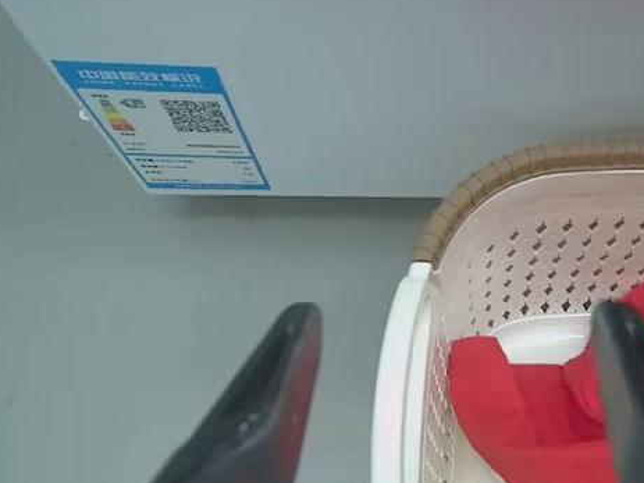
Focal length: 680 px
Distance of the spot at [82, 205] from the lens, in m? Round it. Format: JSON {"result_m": 0.48}
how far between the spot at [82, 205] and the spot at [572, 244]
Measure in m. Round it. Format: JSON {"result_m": 0.32}
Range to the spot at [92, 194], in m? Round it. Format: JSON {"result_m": 0.48}
